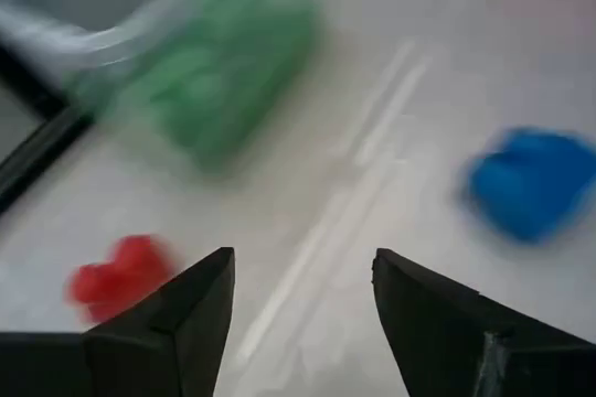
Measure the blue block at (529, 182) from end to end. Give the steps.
True span ≈ 7.0 cm
Opposite edges: (492, 221), (574, 137)
Span in pixels = √((574 - 492)² + (221 - 137)²) = 117 px
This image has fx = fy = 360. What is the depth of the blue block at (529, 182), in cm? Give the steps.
Distance = focal length · true span / span in pixels = 360 · 7.0 / 117 = 21.5 cm
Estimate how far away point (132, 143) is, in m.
0.320
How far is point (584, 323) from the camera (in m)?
0.201
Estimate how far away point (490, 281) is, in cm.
21.9
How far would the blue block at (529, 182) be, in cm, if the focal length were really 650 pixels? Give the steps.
Distance = focal length · true span / span in pixels = 650 · 7.0 / 117 = 38.9 cm
